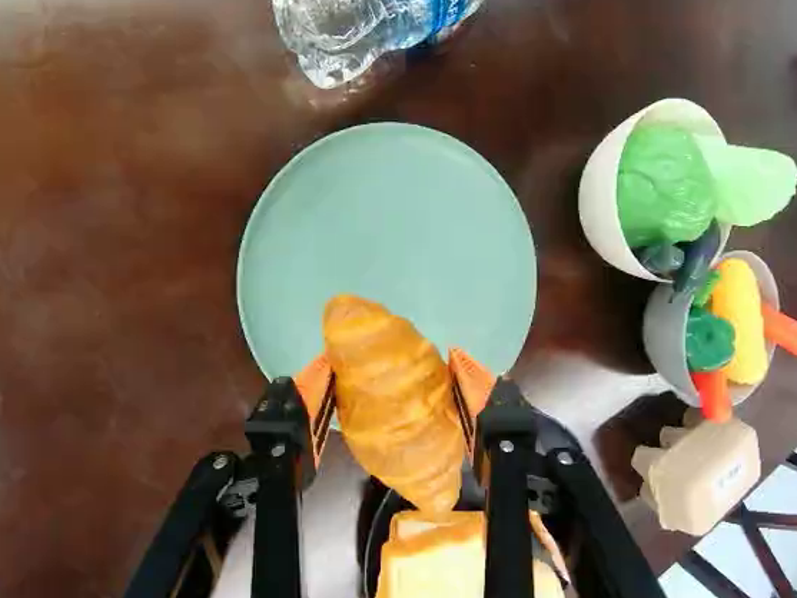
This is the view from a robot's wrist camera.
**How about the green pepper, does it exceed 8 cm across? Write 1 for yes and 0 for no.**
0

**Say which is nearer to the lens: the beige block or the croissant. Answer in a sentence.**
Of the croissant and the beige block, the one nearer the lens is the croissant.

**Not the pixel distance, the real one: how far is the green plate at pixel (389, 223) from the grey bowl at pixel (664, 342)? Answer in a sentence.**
The segment joining the green plate at pixel (389, 223) and the grey bowl at pixel (664, 342) has a length of 30.5 cm.

